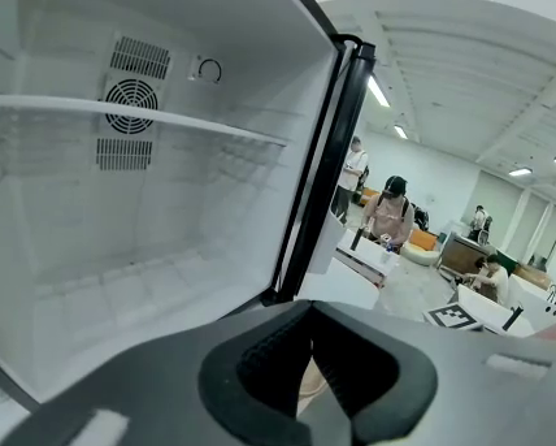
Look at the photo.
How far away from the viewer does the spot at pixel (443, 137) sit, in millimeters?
3311 mm
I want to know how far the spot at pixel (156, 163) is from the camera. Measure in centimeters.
31.1 cm
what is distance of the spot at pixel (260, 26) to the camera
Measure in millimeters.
185 mm
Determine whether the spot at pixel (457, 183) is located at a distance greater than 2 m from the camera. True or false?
true
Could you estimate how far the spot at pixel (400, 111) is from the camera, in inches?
120.5 in
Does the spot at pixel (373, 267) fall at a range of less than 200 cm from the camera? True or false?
true
